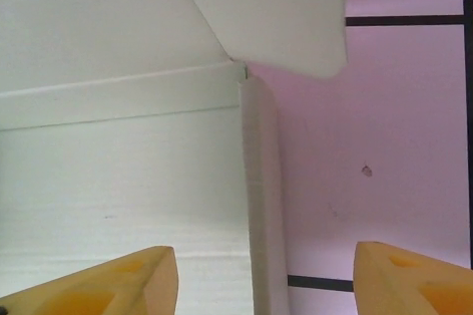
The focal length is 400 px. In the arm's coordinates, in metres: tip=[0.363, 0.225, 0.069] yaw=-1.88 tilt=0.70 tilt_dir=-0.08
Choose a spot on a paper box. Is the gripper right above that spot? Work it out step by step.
Paper box: pixel (89, 175)
Going straight down, the gripper lands at: (290, 243)
Gap right in the picture ~ -0.085 m
Gap up in the picture ~ 0.027 m
Picture right, in the arm's axes = (cos(yaw), sin(yaw)) = (cos(-1.88), sin(-1.88)) = (-0.304, -0.953)
Picture up, in the arm's axes = (-sin(yaw), cos(yaw)) = (0.953, -0.304)
Move = gap right * picture right + gap up * picture up = -0.085 * (-0.304, -0.953) + 0.027 * (0.953, -0.304) = (0.052, 0.073) m
Goal = tip + move = (0.363, 0.225) + (0.052, 0.073) = (0.415, 0.298) m
Length of the move = sqrt(0.052**2 + 0.073**2) = 0.090 m
Lined up (within 0.02 m)? 0.090 >= 0.02, so no
